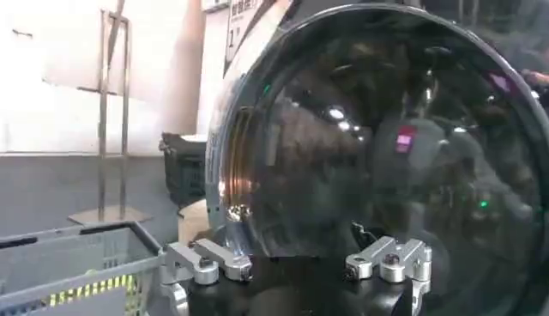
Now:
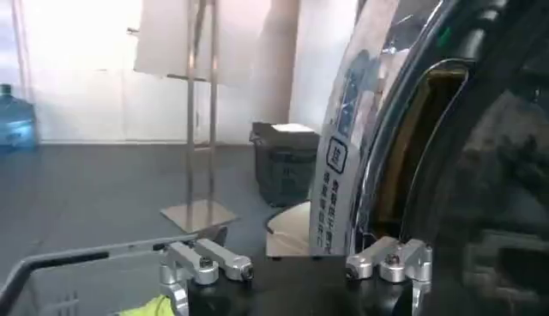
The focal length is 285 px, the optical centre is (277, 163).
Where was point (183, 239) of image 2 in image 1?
[106, 224]
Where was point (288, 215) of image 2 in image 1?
[196, 206]
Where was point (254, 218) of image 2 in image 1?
[166, 217]
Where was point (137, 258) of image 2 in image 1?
[64, 241]
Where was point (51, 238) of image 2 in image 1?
out of view
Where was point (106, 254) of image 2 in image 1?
[34, 239]
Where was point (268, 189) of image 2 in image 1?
[179, 191]
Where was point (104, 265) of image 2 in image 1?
[31, 249]
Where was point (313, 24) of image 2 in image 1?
[217, 49]
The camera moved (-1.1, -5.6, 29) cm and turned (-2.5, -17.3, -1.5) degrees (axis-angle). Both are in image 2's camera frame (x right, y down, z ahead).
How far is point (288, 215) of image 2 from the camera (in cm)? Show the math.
Same point in image 1: (196, 206)
Lens distortion: small
Corrected for the turn = (196, 206) rotated by (2.5, 17.3, 1.5) degrees = (283, 191)
Parallax in y = 191 - 215 = -24 px
Pixels from centre = 191 - 163 = 28 px
Depth = (focal length * move down - pixels from centre * move ahead) / parallax = (285 * (-5.6) - 28 * 29) / (-24) = (-1596 - 812) / (-24) = -2408 / (-24) = 100.3 cm
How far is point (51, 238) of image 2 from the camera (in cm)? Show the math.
Same point in image 1: out of view, so can't triangulate
Estimated depth ≈ 113.6 cm
